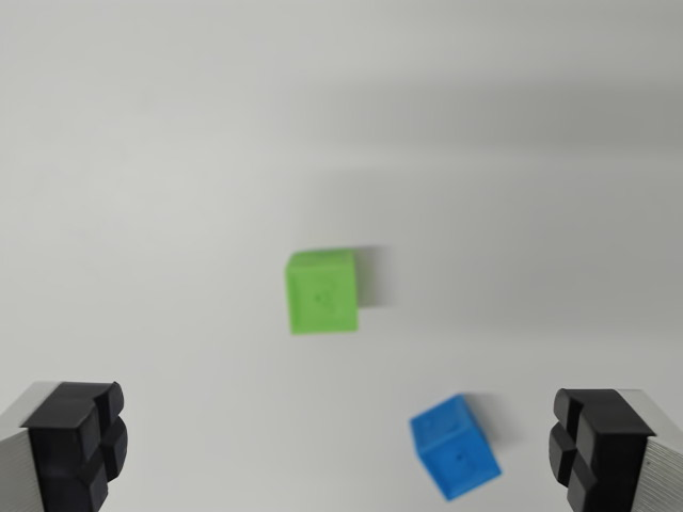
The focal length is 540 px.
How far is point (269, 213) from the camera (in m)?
0.46
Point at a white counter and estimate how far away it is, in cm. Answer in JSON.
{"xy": [161, 160], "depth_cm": 44.6}
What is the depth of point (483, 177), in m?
0.45
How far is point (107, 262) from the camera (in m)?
0.47
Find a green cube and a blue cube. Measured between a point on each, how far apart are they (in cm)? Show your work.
Green cube: at (322, 290), depth ≈ 42.1 cm
Blue cube: at (455, 447), depth ≈ 44.7 cm
Gap across the image ≈ 16.9 cm
Depth gap = 44.7 − 42.1 = 2.6 cm
Total distance = √(gap across the image² + depth gap²) = √(16.9² + 2.6²) = 17.1 cm
